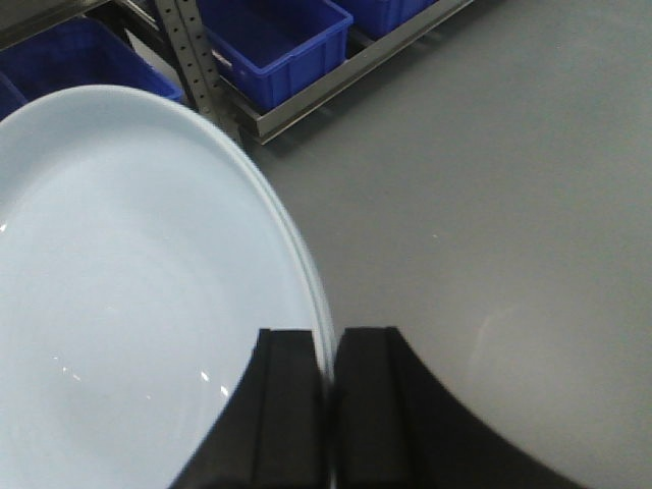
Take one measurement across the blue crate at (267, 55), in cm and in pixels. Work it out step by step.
Real size: about 36.3 cm
Edge pixels: (219, 55), (344, 55)
Size in the image = 344 - 219 = 125 px
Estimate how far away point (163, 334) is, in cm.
21.8
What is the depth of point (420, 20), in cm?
165.9
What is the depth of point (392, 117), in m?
1.783
